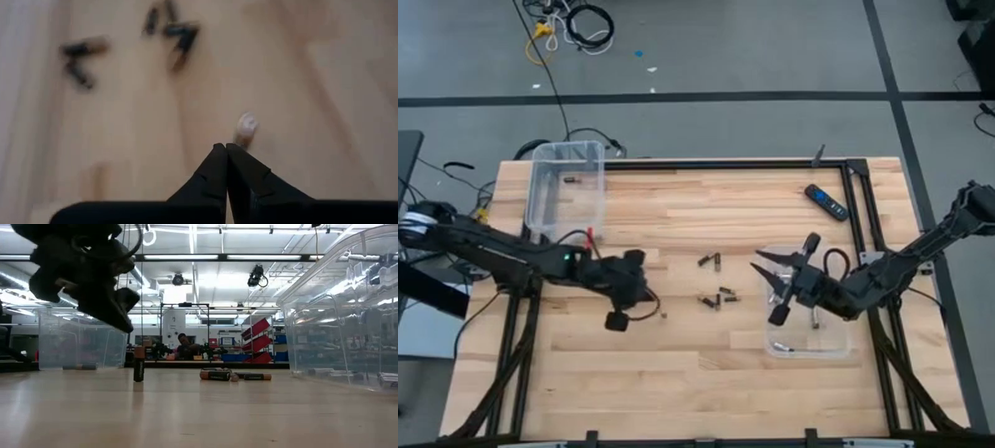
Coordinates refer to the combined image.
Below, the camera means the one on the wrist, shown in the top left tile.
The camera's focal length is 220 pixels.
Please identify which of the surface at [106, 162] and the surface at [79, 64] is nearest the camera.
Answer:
In the depth comparison of the surface at [106, 162] and the surface at [79, 64], the closer one is the surface at [106, 162].
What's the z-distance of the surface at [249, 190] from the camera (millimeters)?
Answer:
The camera is separated from the surface at [249, 190] by 63 mm.
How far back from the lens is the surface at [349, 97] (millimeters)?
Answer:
The z-distance from the camera to the surface at [349, 97] is 196 mm.
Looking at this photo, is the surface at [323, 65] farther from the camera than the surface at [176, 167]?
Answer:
yes
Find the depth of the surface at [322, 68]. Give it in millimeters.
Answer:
Measured from the camera, the surface at [322, 68] is 211 mm away.
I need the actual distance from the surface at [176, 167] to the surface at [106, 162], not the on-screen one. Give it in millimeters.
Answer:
The estimated distance from the surface at [106, 162] to the surface at [176, 167] is 63 mm.
